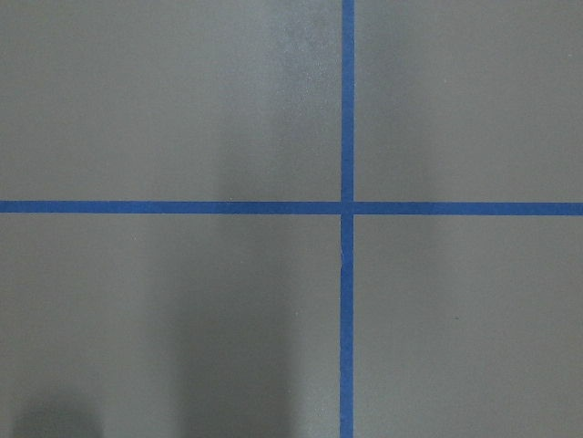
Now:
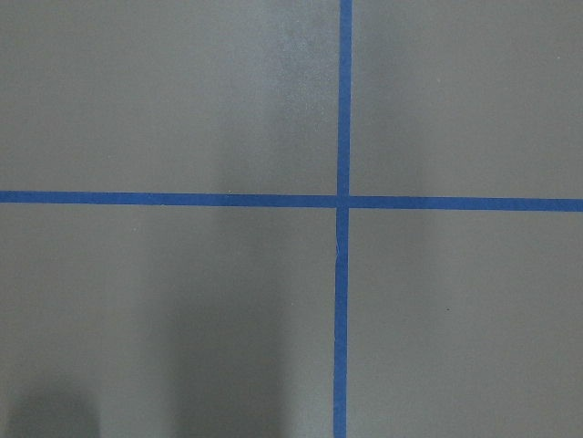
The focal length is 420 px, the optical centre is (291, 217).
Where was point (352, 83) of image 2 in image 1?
[356, 85]
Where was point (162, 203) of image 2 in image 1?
[162, 212]
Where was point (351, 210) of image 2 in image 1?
[356, 216]
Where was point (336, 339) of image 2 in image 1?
[342, 349]
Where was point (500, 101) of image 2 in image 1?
[509, 102]
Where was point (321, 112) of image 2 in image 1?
[323, 116]
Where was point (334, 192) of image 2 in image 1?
[338, 199]
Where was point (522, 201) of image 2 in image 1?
[532, 205]
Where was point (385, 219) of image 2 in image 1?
[391, 225]
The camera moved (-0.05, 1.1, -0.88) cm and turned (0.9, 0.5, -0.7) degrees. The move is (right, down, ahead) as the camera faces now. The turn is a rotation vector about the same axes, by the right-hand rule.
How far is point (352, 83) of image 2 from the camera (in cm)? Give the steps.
In image 1: (356, 85)
Lens distortion: small
With the camera's turn undone = (356, 85) rotated by (-0.9, -0.5, 0.7) degrees = (354, 93)
Shift in y = 93 - 83 = 10 px
Pixels from centre = 93 - 217 = -124 px
Depth = (focal length * move down - pixels from centre * move ahead) / shift = (420 * 1.1 - (-124) * (-0.88)) / 10 = (462 - 109.12) / 10 = 352.88 / 10 = 35.3 cm
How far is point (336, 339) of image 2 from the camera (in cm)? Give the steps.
In image 1: (342, 349)
Lens distortion: small
With the camera's turn undone = (342, 349) rotated by (-0.9, -0.5, 0.7) degrees = (337, 357)
Shift in y = 357 - 339 = 18 px
Pixels from centre = 357 - 217 = 140 px
Depth = (focal length * move down - pixels from centre * move ahead) / shift = (420 * 1.1 - 140 * (-0.88)) / 18 = (462 - (-123.2)) / 18 = 585.2 / 18 = 32.5 cm
